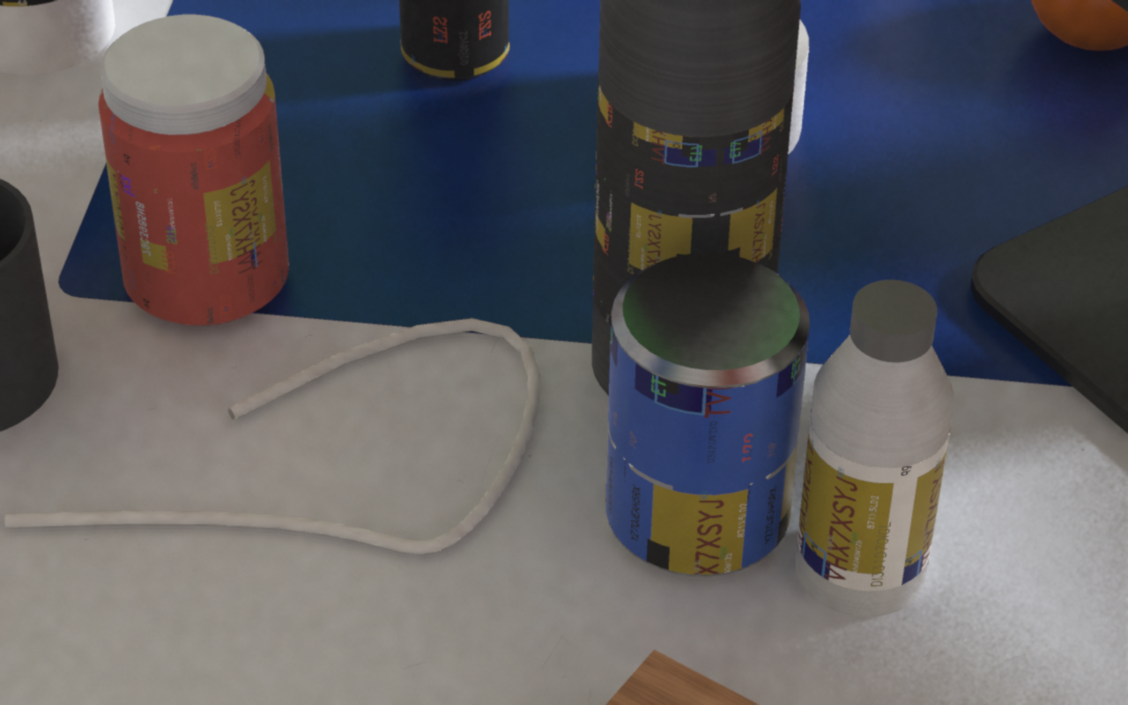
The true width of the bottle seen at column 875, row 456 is 51mm.
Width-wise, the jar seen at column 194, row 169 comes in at 71mm.
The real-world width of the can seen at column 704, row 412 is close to 72mm.
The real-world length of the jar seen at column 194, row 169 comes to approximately 132mm.
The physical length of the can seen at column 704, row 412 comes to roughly 127mm.
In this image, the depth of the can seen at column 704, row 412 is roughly 925mm.
